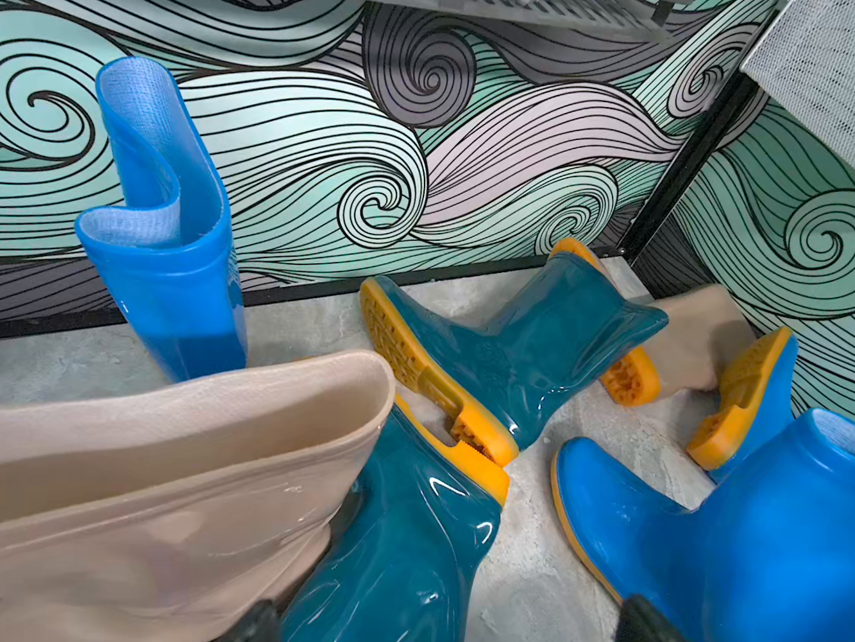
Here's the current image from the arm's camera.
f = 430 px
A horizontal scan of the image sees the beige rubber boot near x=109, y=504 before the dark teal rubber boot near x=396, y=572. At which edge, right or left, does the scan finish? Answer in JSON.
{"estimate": "right"}
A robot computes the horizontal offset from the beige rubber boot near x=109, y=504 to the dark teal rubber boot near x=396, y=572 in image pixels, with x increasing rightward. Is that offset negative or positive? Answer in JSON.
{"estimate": "positive"}
